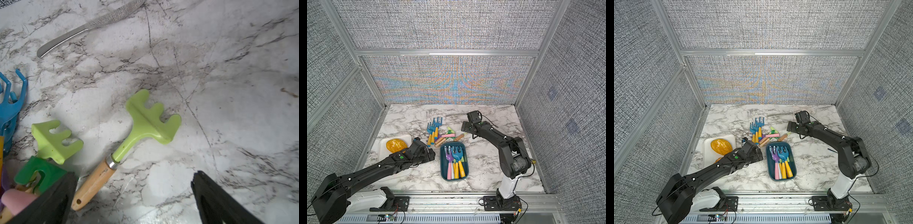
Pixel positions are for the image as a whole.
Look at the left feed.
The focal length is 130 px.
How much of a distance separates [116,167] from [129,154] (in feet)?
0.09

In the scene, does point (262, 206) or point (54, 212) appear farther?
point (262, 206)

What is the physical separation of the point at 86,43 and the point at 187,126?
0.699 ft

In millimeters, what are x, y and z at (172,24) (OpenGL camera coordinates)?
(35, 128, -199)

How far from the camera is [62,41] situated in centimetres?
21.5

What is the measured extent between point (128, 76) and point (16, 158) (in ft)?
0.82

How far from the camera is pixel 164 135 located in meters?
0.16

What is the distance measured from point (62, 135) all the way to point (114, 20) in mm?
201

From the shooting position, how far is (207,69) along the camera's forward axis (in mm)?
188

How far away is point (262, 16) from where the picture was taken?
0.19 metres

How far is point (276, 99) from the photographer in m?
0.18

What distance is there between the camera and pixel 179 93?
0.616ft

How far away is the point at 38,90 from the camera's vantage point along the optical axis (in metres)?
0.21

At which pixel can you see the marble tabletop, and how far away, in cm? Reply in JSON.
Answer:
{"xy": [231, 97], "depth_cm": 18.1}

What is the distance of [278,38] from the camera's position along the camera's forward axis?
184 mm

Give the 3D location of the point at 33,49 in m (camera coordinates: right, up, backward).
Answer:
(-0.235, 0.118, -0.222)

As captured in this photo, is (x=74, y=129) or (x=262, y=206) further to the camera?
(x=74, y=129)

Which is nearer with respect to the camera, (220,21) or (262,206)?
(262,206)
